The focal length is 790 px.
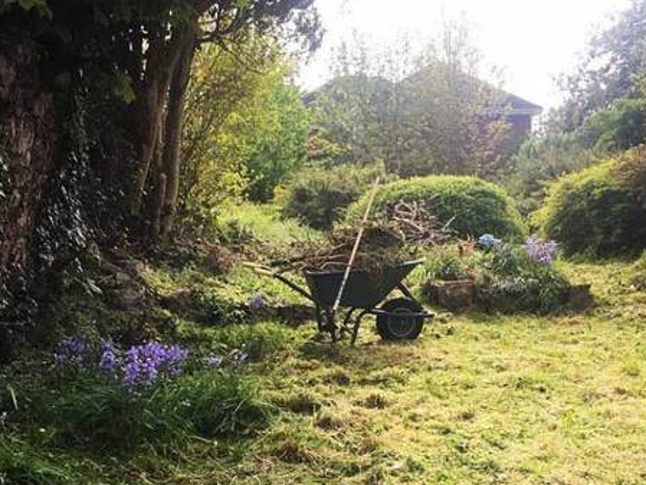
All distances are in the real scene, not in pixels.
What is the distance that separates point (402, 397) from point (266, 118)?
6911 millimetres

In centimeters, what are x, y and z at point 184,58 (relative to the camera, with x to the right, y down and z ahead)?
(-138, -184, 794)

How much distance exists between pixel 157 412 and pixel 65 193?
7.33 feet

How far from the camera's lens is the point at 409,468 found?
12.0 feet

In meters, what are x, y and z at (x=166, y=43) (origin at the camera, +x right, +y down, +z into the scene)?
(-1.45, -1.84, 7.36)

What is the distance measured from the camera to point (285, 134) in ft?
58.2

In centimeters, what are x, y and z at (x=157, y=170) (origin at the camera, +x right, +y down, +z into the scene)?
(-169, -74, 812)

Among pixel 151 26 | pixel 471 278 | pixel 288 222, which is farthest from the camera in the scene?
pixel 288 222

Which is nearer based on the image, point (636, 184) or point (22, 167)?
point (22, 167)

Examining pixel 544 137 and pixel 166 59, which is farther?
pixel 544 137

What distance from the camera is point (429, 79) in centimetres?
2011

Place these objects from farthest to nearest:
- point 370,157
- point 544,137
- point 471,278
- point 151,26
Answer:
point 544,137 → point 370,157 → point 471,278 → point 151,26

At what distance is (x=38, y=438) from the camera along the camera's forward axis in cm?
354

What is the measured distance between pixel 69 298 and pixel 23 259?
1.59 ft

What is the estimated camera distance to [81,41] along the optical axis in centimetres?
520

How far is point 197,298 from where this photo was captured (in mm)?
6701

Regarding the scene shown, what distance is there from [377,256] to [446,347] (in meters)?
0.94

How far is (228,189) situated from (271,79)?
1.51 meters

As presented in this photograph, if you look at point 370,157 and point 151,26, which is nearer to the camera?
point 151,26

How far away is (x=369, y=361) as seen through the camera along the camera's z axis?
5.87 metres

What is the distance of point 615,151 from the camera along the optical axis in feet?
45.4

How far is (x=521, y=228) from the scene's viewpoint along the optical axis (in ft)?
41.3

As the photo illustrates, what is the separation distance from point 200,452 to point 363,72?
63.6ft
